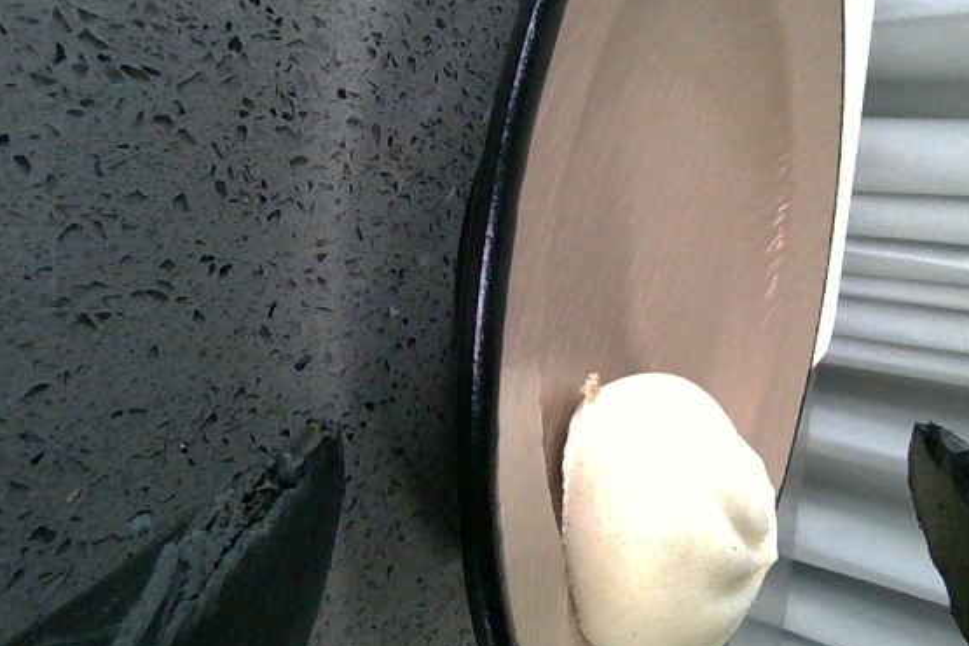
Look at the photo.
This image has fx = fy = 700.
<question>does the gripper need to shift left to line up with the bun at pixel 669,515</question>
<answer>no</answer>
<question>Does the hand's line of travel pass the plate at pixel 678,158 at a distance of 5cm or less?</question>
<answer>yes</answer>
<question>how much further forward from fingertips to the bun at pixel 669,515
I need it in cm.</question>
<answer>about 1.2cm</answer>
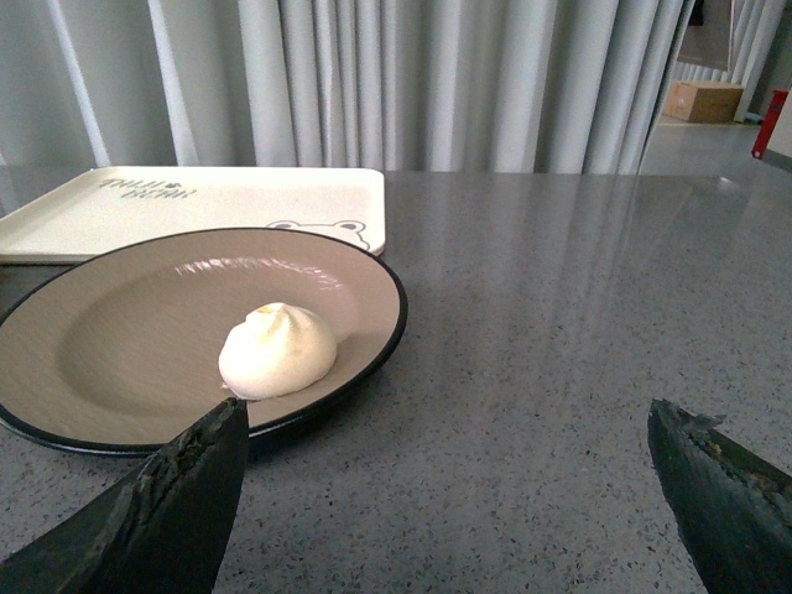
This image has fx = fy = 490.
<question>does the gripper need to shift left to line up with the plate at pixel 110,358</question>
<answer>yes</answer>
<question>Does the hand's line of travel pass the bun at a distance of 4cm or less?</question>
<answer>no</answer>
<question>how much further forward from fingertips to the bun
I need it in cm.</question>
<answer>about 11.1cm</answer>
